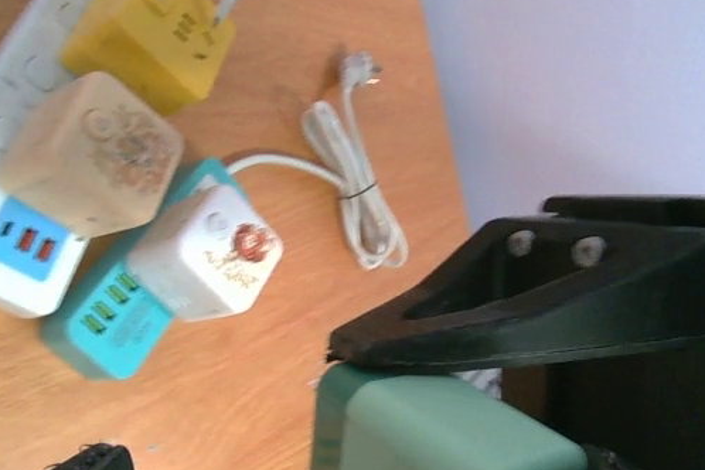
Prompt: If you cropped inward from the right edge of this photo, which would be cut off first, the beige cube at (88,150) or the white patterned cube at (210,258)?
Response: The white patterned cube

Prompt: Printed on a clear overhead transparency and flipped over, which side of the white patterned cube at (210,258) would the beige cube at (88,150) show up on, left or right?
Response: Right

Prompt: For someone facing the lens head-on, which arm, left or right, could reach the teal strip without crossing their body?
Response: Right

